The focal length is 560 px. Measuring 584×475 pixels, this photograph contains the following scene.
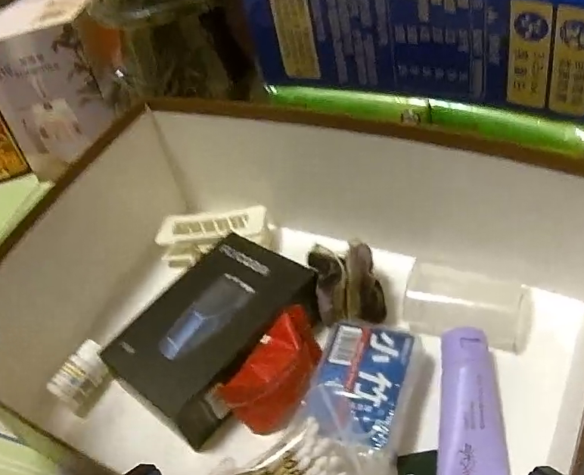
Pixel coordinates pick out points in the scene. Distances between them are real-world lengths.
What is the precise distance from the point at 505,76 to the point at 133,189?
27.9 cm

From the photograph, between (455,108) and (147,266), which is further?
(147,266)

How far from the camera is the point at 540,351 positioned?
32.7cm

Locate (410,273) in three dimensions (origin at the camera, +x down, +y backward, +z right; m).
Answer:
(0.023, -0.371, 0.078)

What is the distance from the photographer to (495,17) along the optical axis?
0.313 metres

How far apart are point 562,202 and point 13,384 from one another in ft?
1.203

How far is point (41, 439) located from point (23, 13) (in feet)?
1.343

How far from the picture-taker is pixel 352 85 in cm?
39.9

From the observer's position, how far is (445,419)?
0.967 ft

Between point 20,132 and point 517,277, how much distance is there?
48.2 cm

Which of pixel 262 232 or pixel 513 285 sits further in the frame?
pixel 262 232

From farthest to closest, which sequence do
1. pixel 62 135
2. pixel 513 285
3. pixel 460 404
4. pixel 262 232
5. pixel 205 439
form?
pixel 62 135
pixel 262 232
pixel 513 285
pixel 205 439
pixel 460 404

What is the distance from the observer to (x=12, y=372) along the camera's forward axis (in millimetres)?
341

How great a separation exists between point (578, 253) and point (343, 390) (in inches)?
6.60

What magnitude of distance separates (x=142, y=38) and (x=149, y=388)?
0.874 ft

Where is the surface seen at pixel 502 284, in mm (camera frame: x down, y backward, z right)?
(28, -353, 138)

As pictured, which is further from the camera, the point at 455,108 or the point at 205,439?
the point at 455,108

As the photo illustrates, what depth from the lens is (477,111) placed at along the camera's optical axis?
365 millimetres

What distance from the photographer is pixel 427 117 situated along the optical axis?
384mm

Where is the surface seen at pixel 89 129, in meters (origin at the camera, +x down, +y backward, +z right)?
(-0.107, -0.509, -0.191)

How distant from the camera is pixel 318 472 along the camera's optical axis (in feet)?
0.866

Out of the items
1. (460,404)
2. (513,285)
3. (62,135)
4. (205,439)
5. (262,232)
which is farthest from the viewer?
(62,135)

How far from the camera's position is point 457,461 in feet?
0.903
